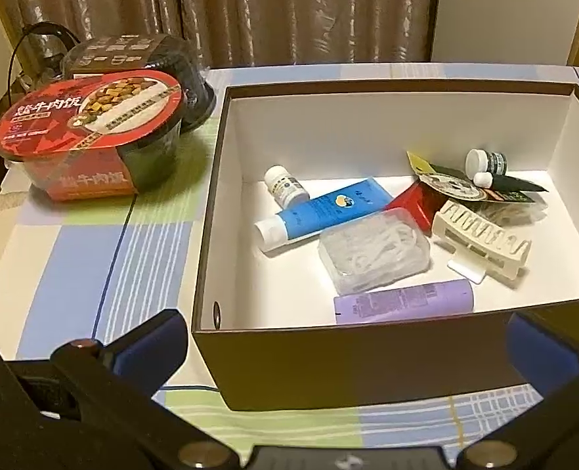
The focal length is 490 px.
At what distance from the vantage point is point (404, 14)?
4.623ft

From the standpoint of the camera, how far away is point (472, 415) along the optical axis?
327mm

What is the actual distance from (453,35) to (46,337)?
1.27 metres

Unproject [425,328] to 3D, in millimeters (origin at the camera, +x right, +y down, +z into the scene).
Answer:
(73, 52, 256)

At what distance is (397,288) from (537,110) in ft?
0.76

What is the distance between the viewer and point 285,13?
1473mm

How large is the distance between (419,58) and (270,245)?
1.31 meters

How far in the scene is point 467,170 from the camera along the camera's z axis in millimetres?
469

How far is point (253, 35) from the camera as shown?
1.50m

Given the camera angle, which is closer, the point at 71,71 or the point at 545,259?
the point at 545,259

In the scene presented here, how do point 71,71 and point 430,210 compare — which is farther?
point 71,71

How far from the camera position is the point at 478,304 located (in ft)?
1.28

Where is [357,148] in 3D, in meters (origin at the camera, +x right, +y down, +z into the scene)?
(0.065, -0.084, 0.466)

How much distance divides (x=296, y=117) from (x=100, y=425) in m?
0.39

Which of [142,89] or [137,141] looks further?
[142,89]

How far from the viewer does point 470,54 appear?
1.14 metres

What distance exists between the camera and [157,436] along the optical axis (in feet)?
0.23
